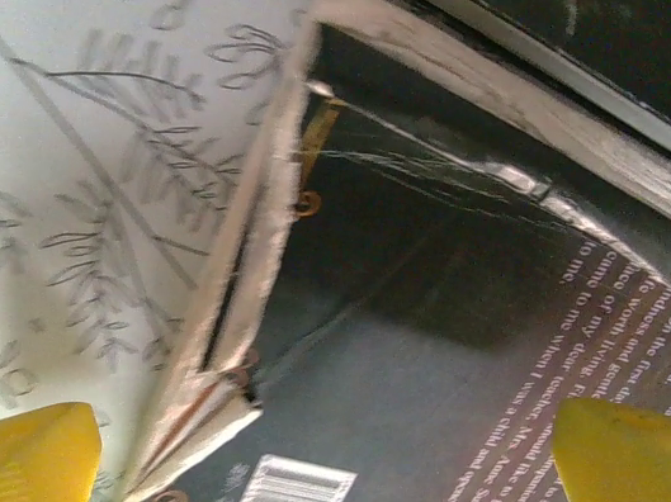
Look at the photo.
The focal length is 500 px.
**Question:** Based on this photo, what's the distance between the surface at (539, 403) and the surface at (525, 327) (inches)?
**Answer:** 0.9 inches

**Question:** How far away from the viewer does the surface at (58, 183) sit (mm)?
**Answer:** 92 millimetres

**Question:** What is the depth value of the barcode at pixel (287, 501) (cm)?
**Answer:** 11.5 centimetres

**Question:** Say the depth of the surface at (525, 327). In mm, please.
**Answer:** 110 millimetres

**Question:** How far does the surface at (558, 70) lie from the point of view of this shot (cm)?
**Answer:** 8.9 centimetres

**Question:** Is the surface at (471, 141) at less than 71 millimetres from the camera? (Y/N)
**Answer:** N

